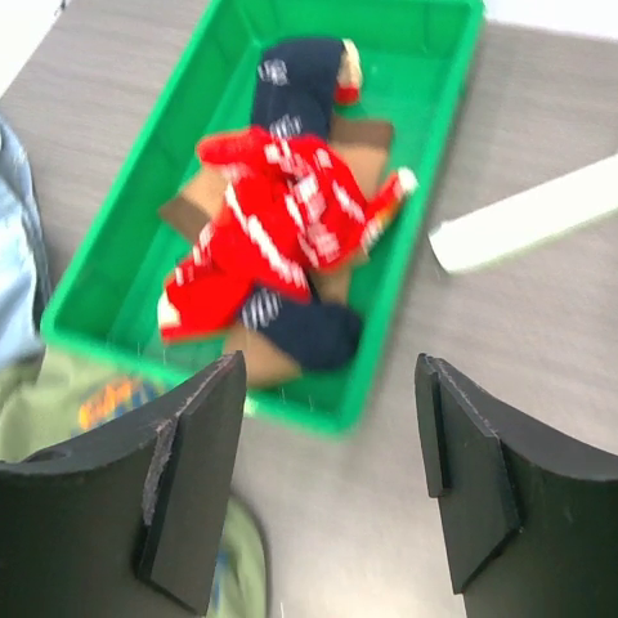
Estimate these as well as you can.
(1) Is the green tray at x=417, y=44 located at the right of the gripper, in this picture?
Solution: yes
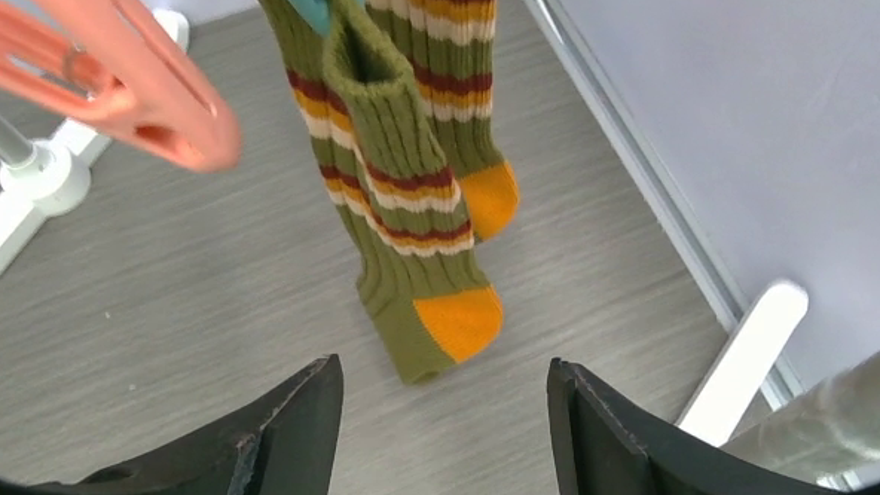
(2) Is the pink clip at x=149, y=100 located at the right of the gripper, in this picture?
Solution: no
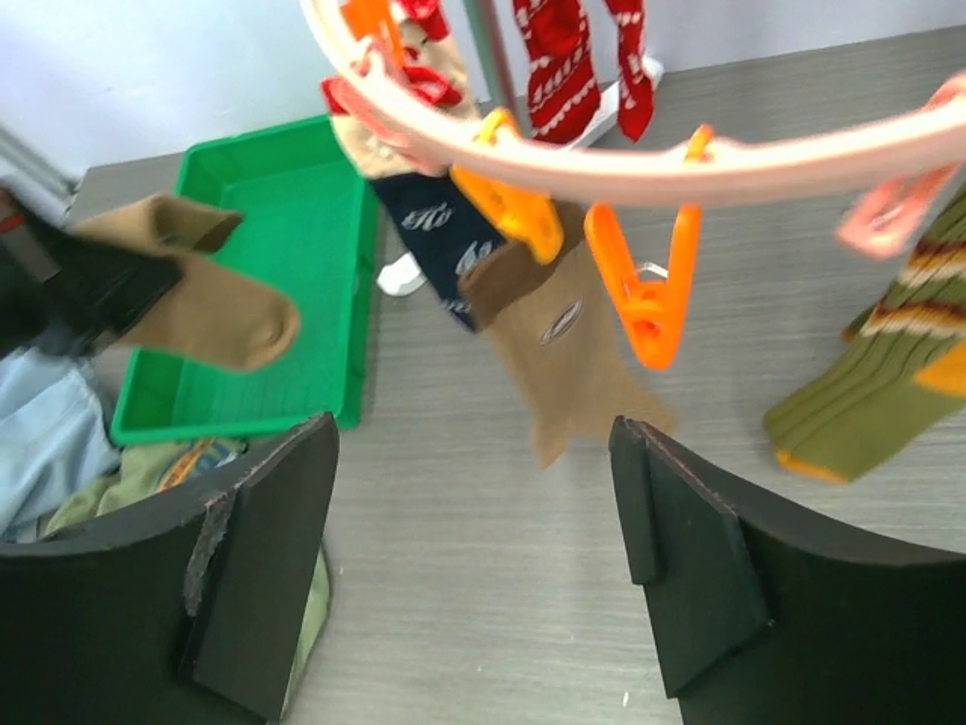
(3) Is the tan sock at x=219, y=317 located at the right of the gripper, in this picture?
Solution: no
